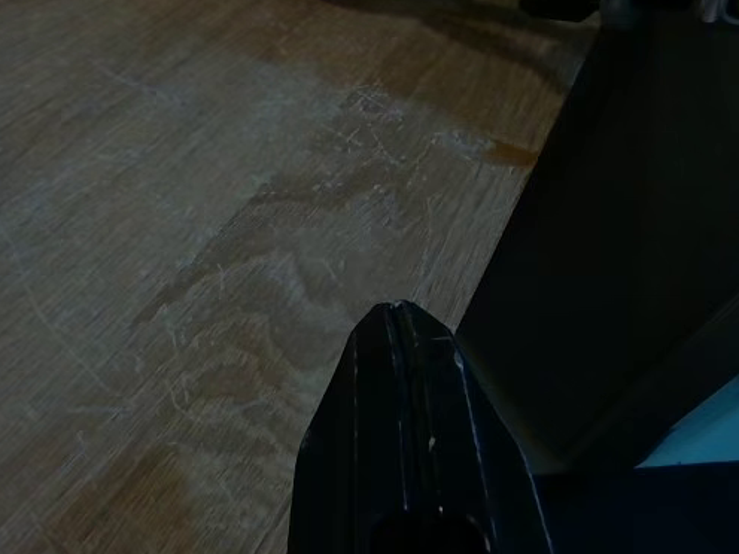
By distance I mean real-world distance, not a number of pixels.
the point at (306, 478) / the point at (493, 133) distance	8.4 inches
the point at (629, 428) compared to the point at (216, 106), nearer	the point at (216, 106)
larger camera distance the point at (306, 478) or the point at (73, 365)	the point at (73, 365)
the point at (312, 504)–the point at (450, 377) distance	0.9 inches
